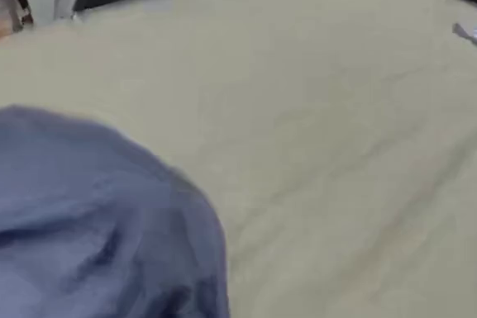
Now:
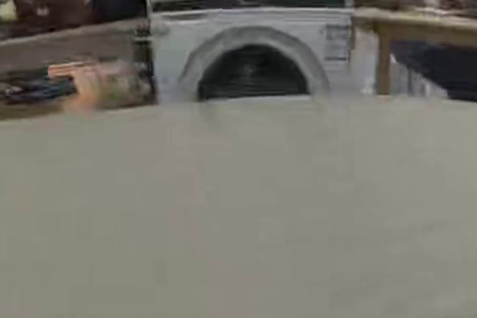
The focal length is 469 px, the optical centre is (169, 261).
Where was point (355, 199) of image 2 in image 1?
[198, 54]
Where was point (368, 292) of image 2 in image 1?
[196, 116]
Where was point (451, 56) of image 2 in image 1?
out of view
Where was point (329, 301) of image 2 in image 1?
[155, 129]
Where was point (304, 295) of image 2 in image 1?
[131, 129]
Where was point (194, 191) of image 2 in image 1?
[43, 80]
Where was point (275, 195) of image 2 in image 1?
[119, 66]
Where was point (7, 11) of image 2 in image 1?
out of view
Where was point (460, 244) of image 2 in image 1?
[302, 70]
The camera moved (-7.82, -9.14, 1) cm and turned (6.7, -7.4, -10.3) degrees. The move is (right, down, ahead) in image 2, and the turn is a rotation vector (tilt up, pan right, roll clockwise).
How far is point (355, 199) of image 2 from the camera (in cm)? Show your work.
In image 1: (198, 54)
Lens distortion: too large to triangulate
Depth ≈ 51.5 cm
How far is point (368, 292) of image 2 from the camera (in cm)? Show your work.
In image 1: (196, 116)
Lens distortion: too large to triangulate
Depth ≈ 37.1 cm
